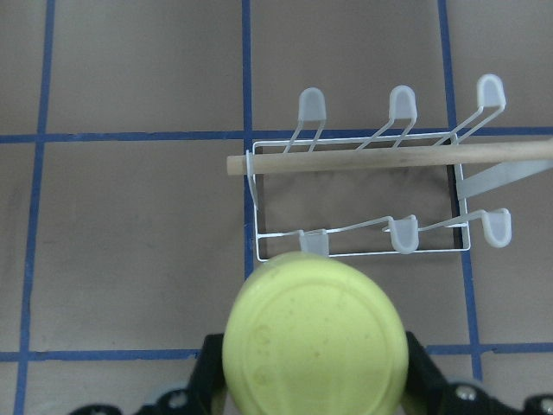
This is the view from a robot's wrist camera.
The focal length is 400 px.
Operator: The surface at (436,97) is how far from the surface at (81,346)?
Robot: approx. 0.478 meters
Operator: Estimate how far the surface at (490,78) lies from the surface at (26,320) in the physical scene.
Robot: approx. 0.495 meters
Operator: is the surface at (81,346) more distant from the lens than the surface at (337,337)
Robot: yes
Operator: The surface at (490,78) — depth?
Robot: approx. 0.295 meters
Operator: Which of the surface at (232,160) and the surface at (436,97) is at the greater distance from the camera?
Robot: the surface at (436,97)
Operator: How far apart are the surface at (337,337) and the surface at (279,143) in real space, point to point?
Robot: approx. 0.334 meters
Operator: Camera-to-surface at (26,320) range?
Robot: approx. 0.423 meters
